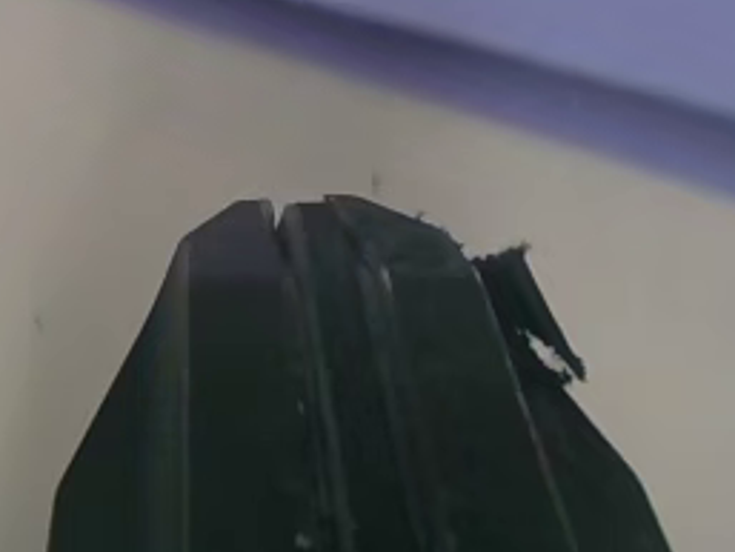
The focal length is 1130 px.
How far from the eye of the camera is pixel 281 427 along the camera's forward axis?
0.208ft

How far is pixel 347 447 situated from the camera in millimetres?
63

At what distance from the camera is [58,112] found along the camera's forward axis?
14.0 cm

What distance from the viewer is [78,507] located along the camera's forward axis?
6.4cm

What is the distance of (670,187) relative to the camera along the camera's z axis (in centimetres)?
13.8

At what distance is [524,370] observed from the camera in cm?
7.0

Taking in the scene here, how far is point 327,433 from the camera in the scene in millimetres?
64

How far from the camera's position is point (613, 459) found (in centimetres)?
7.0
